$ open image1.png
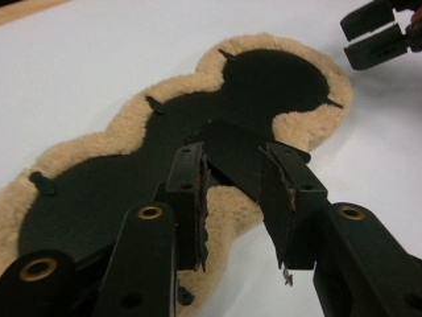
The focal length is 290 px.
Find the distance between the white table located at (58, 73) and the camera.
~26.8cm.
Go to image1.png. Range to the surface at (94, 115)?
~23.7cm.
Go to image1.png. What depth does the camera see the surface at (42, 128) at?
~22.4cm.
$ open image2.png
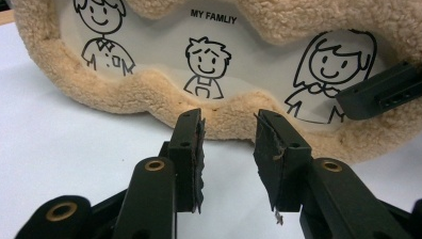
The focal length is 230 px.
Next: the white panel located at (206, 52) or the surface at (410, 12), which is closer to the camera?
The surface at (410, 12).
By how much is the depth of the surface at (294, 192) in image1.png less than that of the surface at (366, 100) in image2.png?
6.1cm.
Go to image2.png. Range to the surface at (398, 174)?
~18.9cm.
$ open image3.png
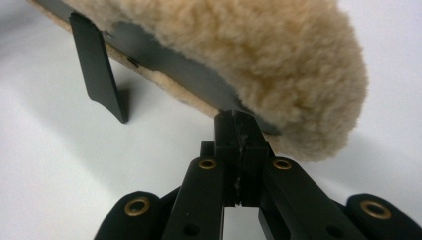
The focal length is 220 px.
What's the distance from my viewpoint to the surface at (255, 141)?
~8.0cm.
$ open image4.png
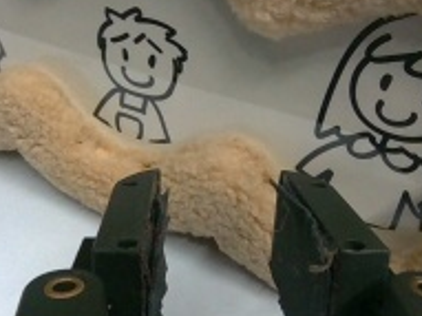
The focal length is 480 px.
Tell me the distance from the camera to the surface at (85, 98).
~18.5cm.
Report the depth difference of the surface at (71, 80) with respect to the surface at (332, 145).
~2.4cm.
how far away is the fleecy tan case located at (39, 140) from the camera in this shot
~17.6cm.
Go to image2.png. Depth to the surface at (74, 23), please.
~18.1cm.
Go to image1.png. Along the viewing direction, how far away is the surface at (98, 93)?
~25.4cm.
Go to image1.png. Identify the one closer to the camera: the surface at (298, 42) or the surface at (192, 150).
The surface at (192, 150).
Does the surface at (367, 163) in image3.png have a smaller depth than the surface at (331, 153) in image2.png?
Yes.
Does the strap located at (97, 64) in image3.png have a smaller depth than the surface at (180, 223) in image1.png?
No.
